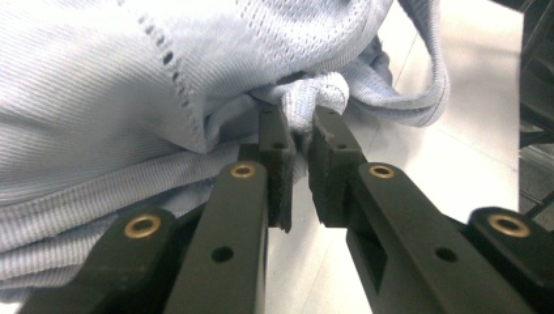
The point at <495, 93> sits 26 cm from the camera.
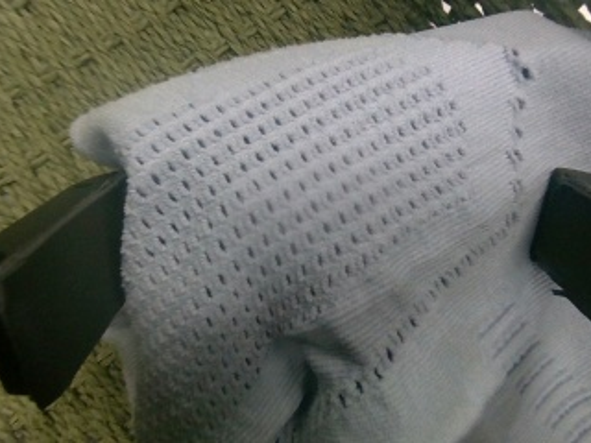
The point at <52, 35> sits 14 cm from the camera.
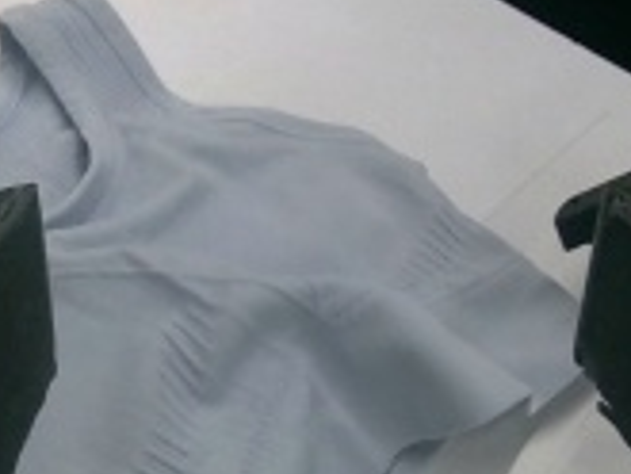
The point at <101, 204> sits 37 cm from the camera.
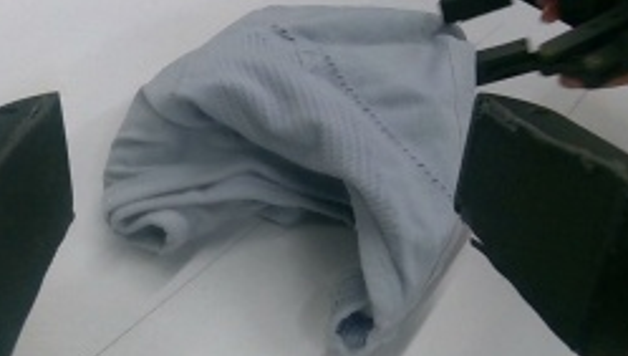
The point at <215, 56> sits 29 cm from the camera.
